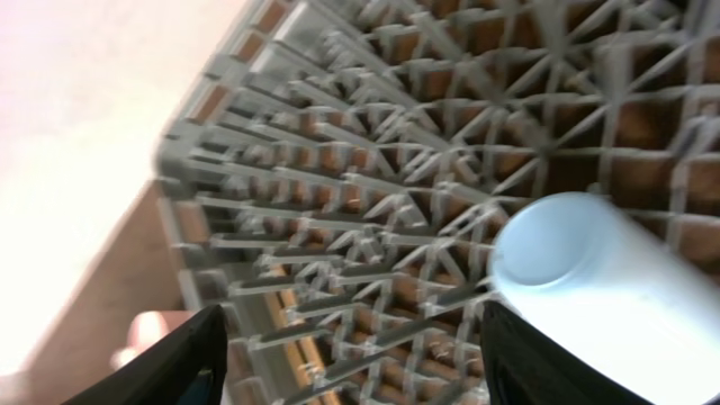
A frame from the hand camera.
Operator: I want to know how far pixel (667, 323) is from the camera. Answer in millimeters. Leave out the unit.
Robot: 132
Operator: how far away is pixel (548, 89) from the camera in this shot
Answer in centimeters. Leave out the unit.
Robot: 26.2
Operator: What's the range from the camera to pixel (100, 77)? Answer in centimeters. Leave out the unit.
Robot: 46.6
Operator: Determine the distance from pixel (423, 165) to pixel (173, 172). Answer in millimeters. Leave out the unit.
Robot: 304
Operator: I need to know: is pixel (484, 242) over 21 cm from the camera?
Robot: yes
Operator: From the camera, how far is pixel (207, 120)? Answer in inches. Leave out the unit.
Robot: 16.8
